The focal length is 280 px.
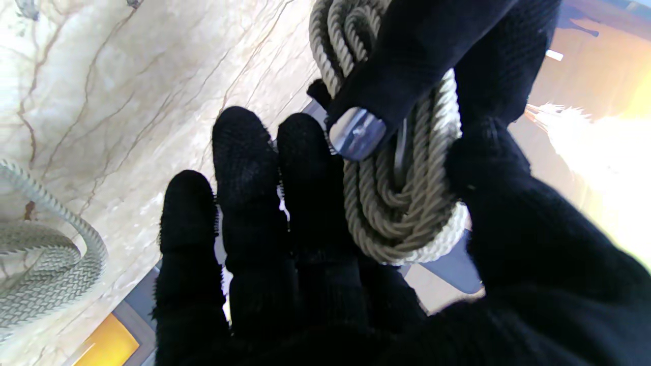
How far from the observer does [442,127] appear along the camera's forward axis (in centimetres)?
8.6

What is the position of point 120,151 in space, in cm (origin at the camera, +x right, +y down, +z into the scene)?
(-17.9, -2.7, 24.1)

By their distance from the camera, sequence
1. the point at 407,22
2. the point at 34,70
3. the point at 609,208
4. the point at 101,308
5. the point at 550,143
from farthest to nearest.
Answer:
1. the point at 550,143
2. the point at 609,208
3. the point at 101,308
4. the point at 34,70
5. the point at 407,22

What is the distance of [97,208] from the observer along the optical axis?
255mm

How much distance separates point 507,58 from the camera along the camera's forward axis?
0.338 feet

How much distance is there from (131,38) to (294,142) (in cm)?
18.2

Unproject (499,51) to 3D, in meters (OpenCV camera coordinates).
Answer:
(0.065, -0.049, 0.103)

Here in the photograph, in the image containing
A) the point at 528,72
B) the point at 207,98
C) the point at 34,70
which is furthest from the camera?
the point at 207,98

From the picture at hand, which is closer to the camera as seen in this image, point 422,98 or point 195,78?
point 422,98

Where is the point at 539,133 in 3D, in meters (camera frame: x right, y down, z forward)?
(0.388, -0.090, 0.500)

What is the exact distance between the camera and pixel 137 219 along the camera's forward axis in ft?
1.025

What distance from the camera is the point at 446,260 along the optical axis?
1.287 ft

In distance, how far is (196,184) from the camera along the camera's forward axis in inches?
3.92

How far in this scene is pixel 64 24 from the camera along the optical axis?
0.157 metres

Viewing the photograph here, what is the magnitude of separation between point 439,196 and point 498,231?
0.91 inches

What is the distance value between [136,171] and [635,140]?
0.796 meters

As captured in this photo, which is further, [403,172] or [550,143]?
[550,143]

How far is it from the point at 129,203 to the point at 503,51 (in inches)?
13.17

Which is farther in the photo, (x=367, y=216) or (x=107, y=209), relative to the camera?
(x=107, y=209)

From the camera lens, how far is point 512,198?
0.063 m

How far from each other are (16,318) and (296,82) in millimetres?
392

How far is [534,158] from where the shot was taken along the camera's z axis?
474mm

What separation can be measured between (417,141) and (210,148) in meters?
0.314
